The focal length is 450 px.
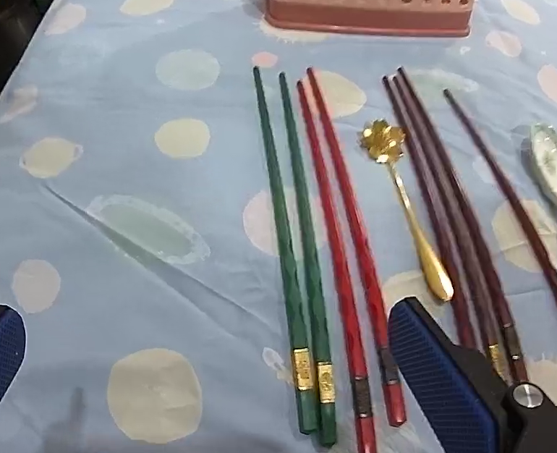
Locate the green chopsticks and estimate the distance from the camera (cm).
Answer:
(291, 253), 23.3 cm

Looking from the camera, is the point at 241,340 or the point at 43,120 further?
the point at 43,120

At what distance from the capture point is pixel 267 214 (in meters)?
0.246

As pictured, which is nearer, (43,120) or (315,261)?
(315,261)

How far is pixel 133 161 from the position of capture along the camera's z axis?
25.9cm

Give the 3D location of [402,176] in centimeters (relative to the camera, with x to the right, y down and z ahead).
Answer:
(7.7, -2.9, 26.6)

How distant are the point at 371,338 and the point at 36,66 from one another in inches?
12.68

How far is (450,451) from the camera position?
3.25 inches

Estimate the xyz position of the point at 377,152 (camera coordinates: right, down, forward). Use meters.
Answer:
(0.062, -0.045, 0.271)

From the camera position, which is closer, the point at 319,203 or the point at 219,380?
the point at 219,380

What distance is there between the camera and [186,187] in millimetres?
251

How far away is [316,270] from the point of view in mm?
229

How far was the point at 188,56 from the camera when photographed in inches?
12.36

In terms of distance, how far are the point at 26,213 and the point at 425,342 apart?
0.232m

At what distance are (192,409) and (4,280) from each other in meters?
0.126

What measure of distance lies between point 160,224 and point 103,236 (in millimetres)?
33

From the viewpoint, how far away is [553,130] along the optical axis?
11.44 inches

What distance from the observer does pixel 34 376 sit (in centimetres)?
18.8
